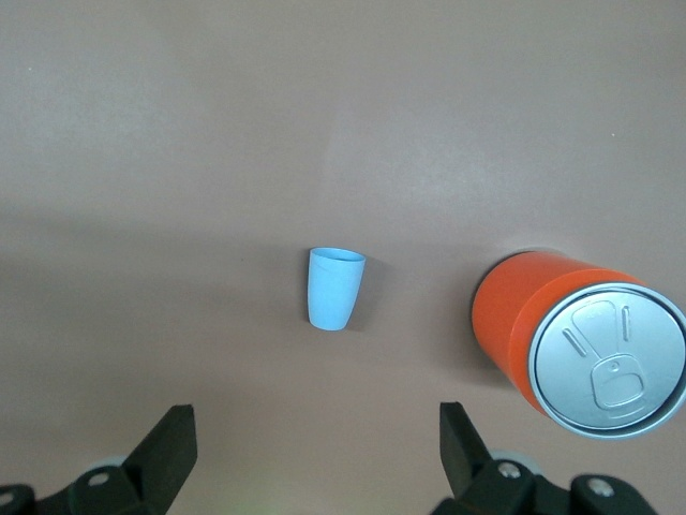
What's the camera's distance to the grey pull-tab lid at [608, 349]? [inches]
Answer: Depth: 16.3 in.
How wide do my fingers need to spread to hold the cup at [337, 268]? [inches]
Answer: 2.7 in wide.
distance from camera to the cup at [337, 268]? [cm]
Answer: Around 56.0 cm.
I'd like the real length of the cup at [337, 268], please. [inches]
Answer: Approximately 4.8 in.
